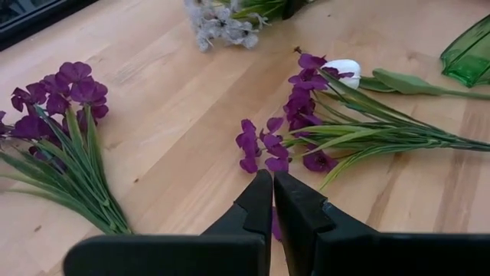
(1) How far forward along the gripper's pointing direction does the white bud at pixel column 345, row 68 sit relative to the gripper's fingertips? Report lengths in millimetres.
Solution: Approximately 179mm.
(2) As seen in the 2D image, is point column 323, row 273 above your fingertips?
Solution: No.
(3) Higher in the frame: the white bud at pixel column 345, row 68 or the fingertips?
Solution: The white bud at pixel column 345, row 68.
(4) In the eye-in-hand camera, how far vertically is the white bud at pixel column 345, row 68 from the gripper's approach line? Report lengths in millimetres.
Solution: Up by 37mm.
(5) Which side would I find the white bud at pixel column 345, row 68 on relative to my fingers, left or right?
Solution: Right.
